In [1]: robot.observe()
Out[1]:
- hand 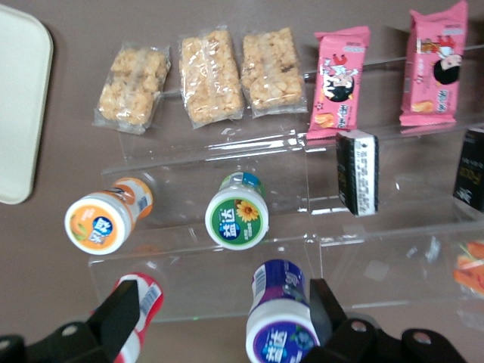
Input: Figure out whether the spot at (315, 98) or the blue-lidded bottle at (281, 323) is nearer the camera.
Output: The blue-lidded bottle at (281, 323).
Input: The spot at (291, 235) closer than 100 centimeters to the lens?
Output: Yep.
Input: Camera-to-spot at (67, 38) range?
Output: About 38.1 centimeters.
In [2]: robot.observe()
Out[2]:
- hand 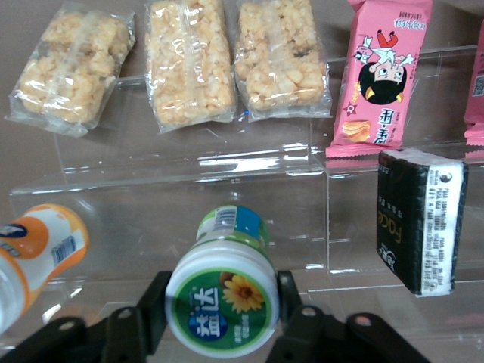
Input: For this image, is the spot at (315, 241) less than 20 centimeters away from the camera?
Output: Nope.
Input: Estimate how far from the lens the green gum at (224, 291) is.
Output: About 12.9 centimeters.
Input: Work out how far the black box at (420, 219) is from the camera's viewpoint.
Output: About 15.1 centimeters.
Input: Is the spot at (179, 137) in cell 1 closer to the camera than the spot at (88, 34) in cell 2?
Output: Nope.
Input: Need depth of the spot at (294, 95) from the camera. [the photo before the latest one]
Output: About 32.8 centimeters.
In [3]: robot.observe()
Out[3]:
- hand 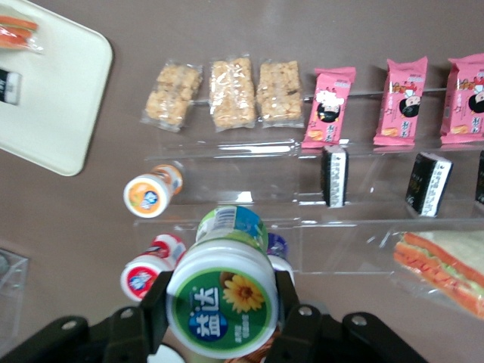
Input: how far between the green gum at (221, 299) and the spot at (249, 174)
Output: About 39.0 centimeters.
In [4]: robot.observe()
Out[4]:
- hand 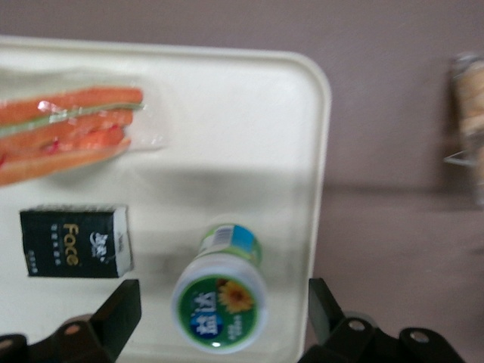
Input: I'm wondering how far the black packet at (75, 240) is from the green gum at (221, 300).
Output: About 12.6 centimeters.
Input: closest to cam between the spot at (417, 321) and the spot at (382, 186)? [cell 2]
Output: The spot at (382, 186).
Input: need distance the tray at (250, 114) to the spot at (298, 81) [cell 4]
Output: About 4.3 centimeters.
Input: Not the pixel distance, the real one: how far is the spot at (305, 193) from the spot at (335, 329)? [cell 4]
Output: About 14.3 centimeters.
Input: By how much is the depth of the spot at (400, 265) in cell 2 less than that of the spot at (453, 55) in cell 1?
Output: 13.3 centimeters.
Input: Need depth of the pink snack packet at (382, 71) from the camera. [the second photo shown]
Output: About 20.5 centimeters.
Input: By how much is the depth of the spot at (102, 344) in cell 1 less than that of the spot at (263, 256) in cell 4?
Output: 13.6 centimeters.
